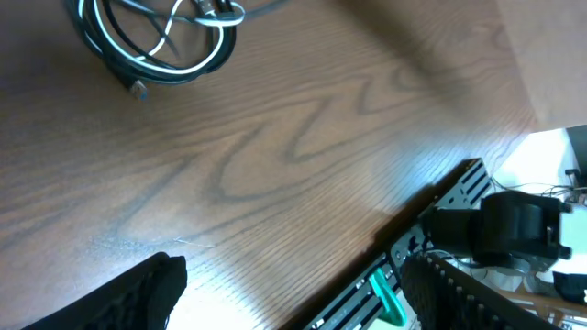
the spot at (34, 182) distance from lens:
8.7 inches
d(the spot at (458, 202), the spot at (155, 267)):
18.9 inches
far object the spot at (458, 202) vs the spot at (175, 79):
the spot at (458, 202)
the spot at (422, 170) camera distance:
18.6 inches
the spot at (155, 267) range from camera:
3.3 inches
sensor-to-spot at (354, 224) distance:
15.1 inches
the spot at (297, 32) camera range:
14.7 inches
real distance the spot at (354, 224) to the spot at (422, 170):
6.6 inches
